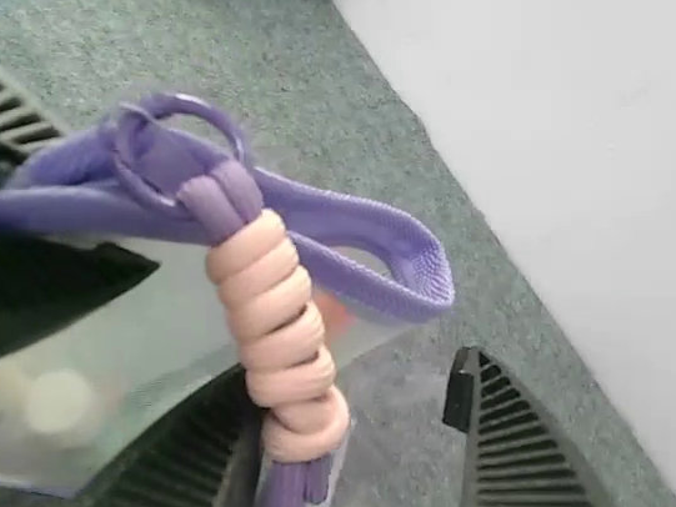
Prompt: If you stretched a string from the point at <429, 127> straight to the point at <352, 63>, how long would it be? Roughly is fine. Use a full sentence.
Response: The point at <429, 127> and the point at <352, 63> sit about 4 inches from each other.

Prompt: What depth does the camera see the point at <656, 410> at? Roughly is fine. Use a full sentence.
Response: The distance between the lens and the point at <656, 410> is 18 inches.

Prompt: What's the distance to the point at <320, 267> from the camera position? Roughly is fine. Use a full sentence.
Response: From the viewpoint of this photo, the point at <320, 267> is 5 inches away.

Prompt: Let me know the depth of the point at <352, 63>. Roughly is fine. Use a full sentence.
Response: The camera's distance to the point at <352, 63> comes out to 22 inches.

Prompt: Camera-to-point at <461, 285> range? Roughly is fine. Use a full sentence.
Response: From where the picture was taken, the point at <461, 285> is about 18 inches away.

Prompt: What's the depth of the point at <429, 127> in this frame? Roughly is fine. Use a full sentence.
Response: The depth of the point at <429, 127> is 21 inches.

